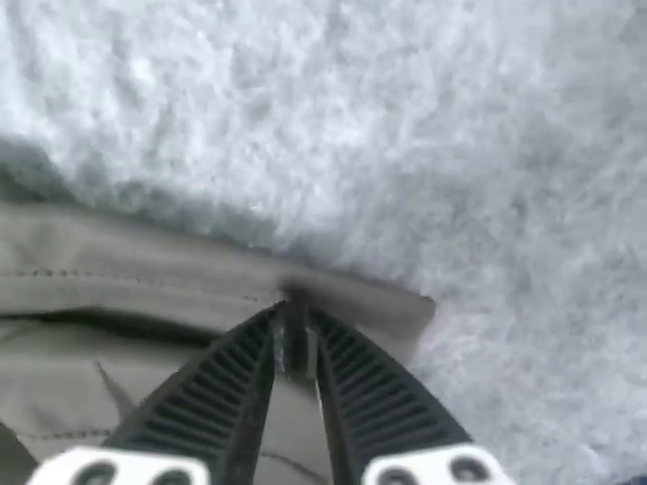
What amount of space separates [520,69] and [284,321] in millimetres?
87

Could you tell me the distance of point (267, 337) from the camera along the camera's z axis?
0.115 metres

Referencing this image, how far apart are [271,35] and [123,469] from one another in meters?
0.093

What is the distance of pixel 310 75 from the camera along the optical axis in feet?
0.367

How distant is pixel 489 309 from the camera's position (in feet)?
0.457

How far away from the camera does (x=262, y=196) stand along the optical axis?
12.5cm

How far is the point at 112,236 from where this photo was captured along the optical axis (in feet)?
0.401

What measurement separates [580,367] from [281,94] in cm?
12.6

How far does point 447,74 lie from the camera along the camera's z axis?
0.112 metres

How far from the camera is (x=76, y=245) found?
123 mm

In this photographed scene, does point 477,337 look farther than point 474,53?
Yes

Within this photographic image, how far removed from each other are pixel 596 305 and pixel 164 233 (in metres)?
0.128

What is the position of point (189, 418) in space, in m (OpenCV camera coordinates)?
(-0.024, 0.034, 0.086)

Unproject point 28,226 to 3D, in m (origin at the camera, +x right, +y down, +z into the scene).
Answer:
(-0.077, -0.003, 0.122)

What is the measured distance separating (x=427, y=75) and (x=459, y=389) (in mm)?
101

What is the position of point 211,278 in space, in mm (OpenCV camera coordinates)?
(-30, 11, 128)

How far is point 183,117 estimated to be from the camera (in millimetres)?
117

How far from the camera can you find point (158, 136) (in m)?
0.119

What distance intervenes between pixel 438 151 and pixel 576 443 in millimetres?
120

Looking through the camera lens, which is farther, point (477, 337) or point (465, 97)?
point (477, 337)
